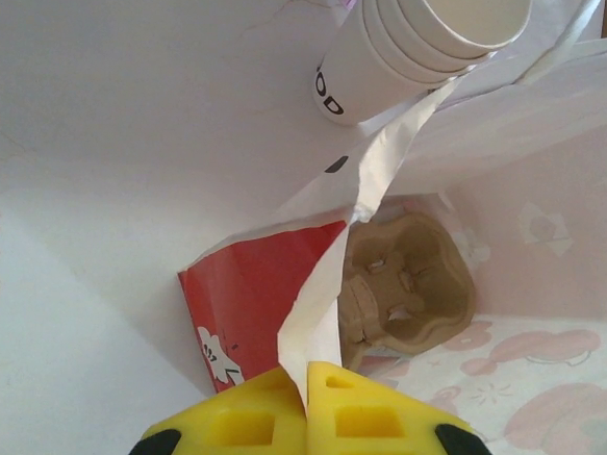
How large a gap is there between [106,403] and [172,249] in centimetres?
11.2

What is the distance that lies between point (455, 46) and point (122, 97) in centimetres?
22.9

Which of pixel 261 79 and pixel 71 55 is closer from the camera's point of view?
pixel 71 55

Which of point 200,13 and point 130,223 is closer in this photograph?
point 130,223

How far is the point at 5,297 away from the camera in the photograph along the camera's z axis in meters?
0.257

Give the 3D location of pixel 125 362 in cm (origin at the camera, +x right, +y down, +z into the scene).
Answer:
(-12.2, 9.3, 27.7)

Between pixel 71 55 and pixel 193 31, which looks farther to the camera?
pixel 193 31

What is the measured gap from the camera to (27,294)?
0.858 ft

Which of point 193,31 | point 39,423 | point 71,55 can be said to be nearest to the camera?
point 39,423

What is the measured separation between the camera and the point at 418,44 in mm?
230

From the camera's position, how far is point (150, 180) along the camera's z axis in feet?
0.980

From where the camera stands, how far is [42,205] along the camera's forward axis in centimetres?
27.1

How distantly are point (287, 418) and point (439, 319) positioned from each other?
0.874ft

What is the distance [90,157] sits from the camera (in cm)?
28.5

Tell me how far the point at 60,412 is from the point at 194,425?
255 mm

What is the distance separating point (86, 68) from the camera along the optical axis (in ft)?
0.959

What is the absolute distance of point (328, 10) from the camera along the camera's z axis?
1.228 feet

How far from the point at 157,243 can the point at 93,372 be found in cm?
9.6

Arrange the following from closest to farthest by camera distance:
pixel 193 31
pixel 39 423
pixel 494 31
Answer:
pixel 494 31 < pixel 39 423 < pixel 193 31

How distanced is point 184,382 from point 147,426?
0.120 ft

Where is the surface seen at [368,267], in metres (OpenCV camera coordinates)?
(0.050, 0.031, 0.317)

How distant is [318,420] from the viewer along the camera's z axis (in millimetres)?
66

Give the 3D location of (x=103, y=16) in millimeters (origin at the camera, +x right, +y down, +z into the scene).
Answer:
(-148, -156, 301)
